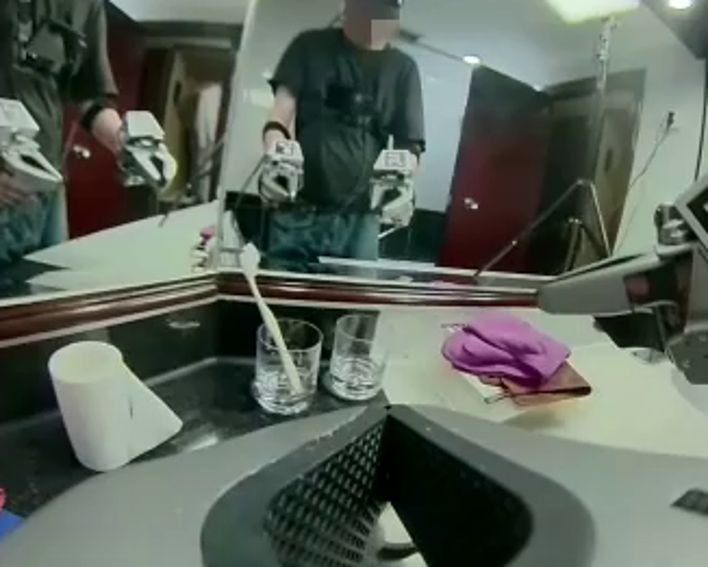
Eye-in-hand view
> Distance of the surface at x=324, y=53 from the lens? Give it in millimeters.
904 mm.
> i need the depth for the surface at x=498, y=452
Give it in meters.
Roughly 0.070 m from the viewpoint.
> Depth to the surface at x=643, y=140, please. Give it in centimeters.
The surface at x=643, y=140 sits about 119.3 cm away.
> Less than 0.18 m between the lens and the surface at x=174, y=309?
nope
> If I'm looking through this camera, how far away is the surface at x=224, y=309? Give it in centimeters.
I'd say 44.0 cm.
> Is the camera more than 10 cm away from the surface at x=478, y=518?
nope
